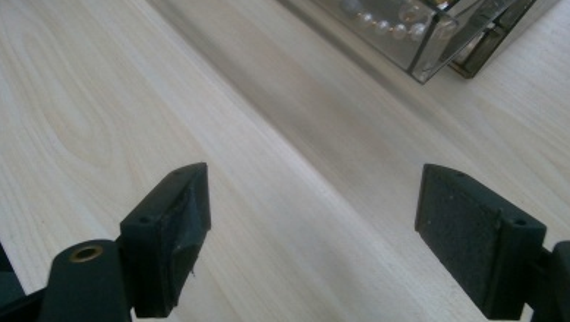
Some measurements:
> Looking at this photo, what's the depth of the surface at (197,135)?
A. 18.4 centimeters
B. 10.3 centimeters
A
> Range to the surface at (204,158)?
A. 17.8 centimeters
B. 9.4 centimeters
A
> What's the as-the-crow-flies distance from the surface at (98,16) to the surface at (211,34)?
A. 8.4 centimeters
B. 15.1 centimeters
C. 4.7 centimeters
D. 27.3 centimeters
A
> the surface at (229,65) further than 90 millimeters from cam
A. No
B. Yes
B
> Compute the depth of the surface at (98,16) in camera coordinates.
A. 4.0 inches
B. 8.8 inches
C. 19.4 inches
B
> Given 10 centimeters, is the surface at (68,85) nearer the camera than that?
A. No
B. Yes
A
